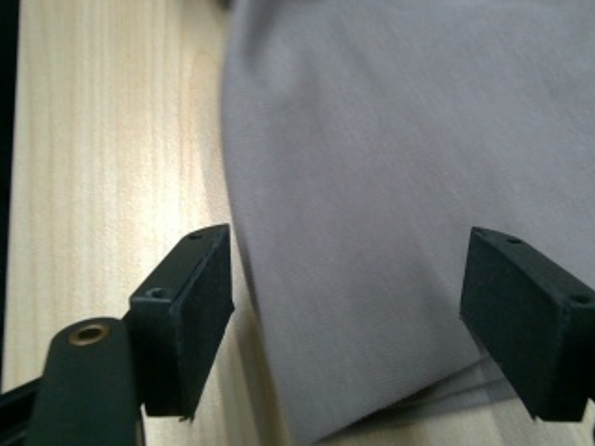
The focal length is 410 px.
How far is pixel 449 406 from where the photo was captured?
0.361 ft

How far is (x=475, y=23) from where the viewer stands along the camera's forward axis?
165mm

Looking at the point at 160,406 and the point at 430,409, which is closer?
the point at 160,406

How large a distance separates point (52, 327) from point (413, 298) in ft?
0.34

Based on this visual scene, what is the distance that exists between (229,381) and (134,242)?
52mm

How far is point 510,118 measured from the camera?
0.15m

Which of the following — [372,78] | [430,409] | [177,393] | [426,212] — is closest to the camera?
[177,393]

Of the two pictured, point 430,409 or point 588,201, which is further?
point 588,201

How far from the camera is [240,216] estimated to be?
0.13 meters

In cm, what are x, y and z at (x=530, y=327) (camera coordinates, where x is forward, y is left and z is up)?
(7.2, -4.2, -1.9)

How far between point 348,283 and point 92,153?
0.10 metres

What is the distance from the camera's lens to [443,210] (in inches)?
5.14

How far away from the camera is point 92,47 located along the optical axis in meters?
0.16

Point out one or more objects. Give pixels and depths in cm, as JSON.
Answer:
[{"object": "cloth", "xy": [473, 119], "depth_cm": 14.5}]

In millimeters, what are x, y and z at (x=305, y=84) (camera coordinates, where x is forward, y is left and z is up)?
(150, -3, 52)

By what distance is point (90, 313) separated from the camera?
0.12 m

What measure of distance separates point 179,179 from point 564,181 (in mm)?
130

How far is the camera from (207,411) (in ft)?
0.35
